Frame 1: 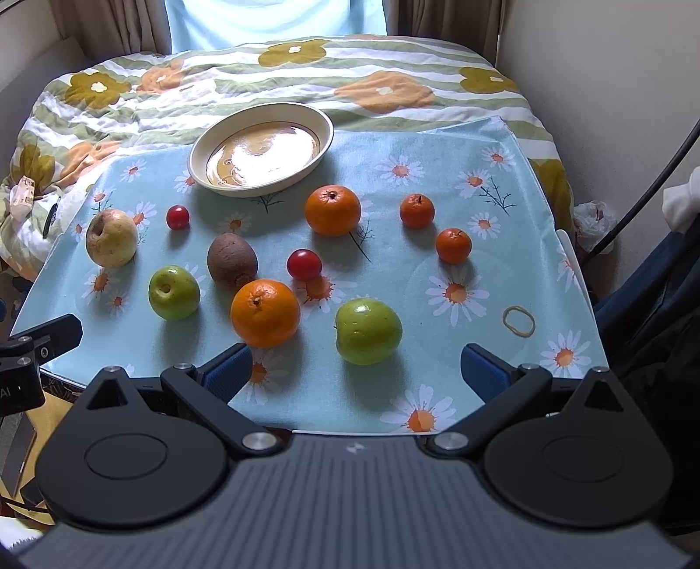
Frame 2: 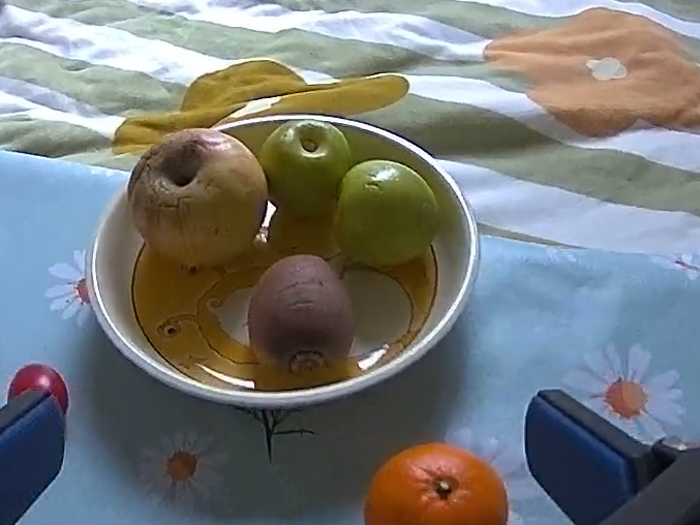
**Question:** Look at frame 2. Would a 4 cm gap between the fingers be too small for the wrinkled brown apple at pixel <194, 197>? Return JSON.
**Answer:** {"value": true}

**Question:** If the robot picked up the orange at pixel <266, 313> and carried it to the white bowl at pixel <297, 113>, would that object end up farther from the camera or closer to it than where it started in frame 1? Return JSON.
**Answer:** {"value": "farther"}

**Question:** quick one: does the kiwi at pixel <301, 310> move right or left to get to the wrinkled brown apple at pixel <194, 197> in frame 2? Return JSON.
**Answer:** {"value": "left"}

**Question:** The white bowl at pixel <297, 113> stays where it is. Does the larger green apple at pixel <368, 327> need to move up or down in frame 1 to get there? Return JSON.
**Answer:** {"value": "up"}

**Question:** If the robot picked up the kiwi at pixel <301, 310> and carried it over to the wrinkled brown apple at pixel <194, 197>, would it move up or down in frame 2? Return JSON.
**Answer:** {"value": "up"}

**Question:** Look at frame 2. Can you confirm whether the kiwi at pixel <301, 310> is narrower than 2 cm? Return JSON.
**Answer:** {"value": false}

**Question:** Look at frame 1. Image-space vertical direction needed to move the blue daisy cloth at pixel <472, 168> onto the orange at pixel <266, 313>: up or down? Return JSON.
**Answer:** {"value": "down"}

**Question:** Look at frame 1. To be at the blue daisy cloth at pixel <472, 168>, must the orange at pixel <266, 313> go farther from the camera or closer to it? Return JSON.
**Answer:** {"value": "farther"}

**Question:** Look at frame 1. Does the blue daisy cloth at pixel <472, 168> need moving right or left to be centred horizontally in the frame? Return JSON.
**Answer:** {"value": "left"}

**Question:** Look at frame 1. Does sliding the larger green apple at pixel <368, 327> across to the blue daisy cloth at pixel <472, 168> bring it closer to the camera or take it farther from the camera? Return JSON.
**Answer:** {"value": "farther"}

